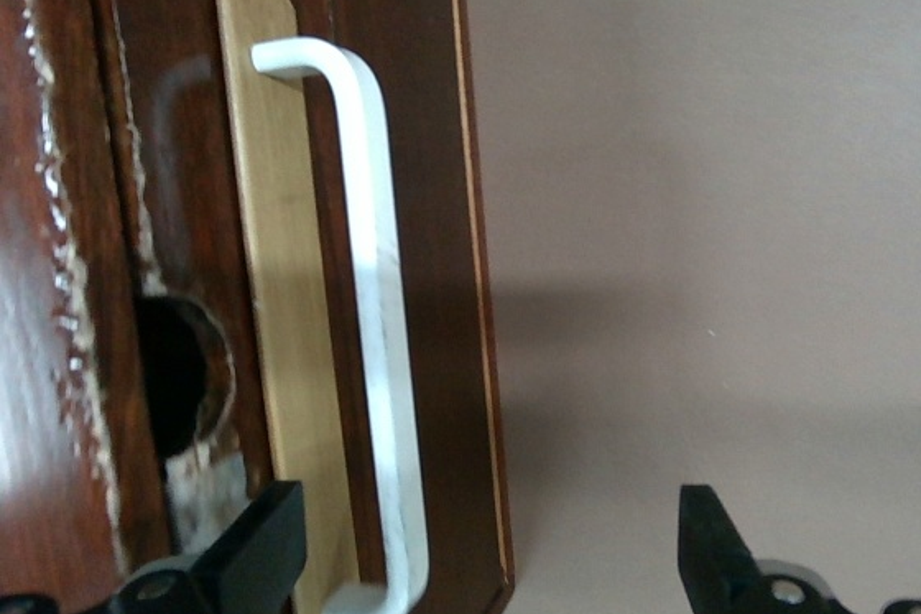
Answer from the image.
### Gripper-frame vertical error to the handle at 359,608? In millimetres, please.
29 millimetres down

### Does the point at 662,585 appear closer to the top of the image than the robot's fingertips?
No

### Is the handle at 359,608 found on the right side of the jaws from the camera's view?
No

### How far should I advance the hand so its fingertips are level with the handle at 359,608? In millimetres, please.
About 6 millimetres

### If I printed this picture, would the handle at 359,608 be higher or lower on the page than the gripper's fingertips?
Lower

